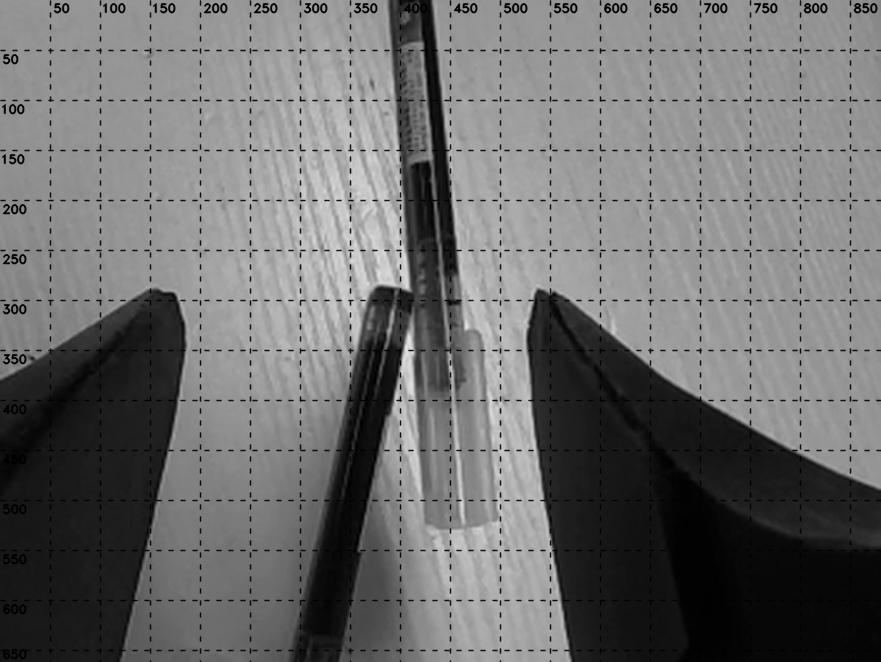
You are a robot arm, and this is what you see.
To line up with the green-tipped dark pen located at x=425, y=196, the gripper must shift right.
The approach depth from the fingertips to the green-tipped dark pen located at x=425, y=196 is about seven centimetres.
